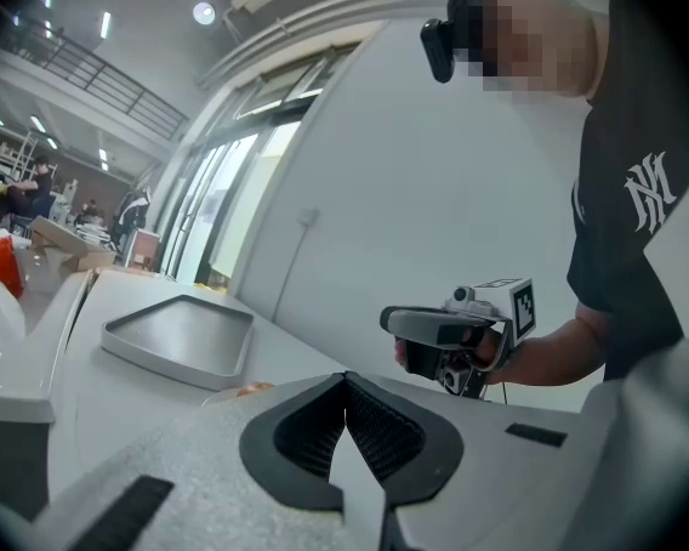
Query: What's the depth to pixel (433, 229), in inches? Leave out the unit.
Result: 25.6
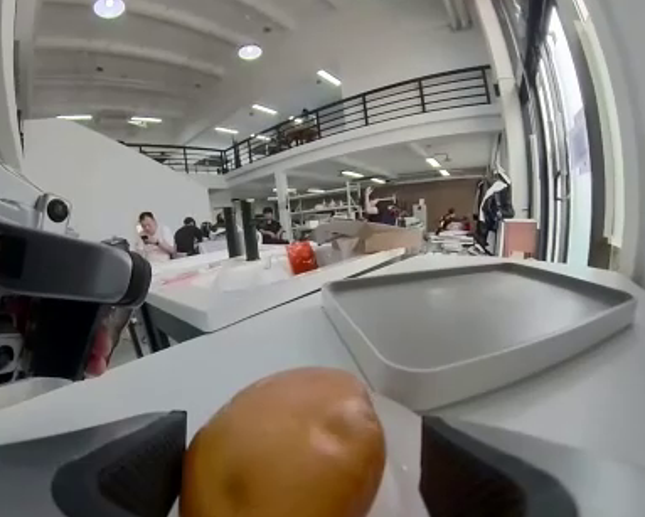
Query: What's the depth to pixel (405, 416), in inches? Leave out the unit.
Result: 5.4
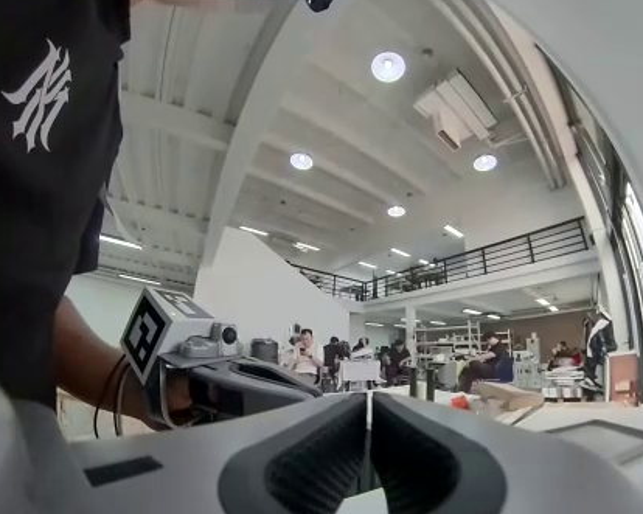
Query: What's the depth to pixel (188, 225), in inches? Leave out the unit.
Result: 127.3
